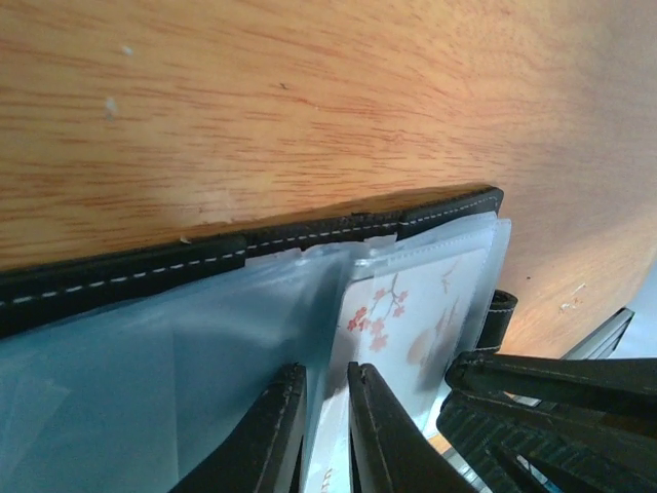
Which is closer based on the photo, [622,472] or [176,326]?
[176,326]

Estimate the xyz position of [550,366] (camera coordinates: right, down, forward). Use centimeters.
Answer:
(7.1, 3.8, 12.5)

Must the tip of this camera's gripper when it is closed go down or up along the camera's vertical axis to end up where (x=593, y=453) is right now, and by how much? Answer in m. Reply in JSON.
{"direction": "down", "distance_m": 0.018}

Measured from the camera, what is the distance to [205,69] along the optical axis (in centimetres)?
5.9

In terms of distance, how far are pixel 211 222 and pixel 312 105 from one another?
2.8cm

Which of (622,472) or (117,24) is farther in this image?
(622,472)

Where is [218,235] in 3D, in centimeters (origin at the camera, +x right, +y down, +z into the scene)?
(-1.9, -0.1, 7.2)

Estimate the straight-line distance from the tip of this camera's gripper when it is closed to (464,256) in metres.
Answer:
0.051

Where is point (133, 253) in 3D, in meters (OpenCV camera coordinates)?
(-0.030, 0.002, 0.062)

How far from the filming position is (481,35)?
9.9cm

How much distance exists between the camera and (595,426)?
10.3 cm

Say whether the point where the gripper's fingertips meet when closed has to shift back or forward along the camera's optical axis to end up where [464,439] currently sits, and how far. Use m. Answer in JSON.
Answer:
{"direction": "forward", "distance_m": 0.022}

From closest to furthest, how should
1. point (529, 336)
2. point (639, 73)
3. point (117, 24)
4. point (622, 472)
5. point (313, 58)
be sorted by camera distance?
point (117, 24), point (313, 58), point (622, 472), point (639, 73), point (529, 336)

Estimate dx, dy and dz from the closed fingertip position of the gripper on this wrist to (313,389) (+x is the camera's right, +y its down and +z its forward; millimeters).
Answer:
(-3, 1, 0)

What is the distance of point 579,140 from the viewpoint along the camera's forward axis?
0.562 feet

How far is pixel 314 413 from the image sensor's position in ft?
0.322

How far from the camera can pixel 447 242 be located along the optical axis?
10.4cm

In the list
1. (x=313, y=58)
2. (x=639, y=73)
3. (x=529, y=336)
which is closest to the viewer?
(x=313, y=58)

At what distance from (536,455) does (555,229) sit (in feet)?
0.421

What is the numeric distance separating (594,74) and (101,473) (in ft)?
0.645

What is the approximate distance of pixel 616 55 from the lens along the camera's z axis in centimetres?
16.0

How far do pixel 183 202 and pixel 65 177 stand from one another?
0.056 ft

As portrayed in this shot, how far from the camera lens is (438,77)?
95 millimetres

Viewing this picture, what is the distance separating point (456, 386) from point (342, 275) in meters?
0.076

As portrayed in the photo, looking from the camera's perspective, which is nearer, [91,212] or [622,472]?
[91,212]

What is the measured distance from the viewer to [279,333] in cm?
8.1

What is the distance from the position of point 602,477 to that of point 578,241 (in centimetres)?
17.4
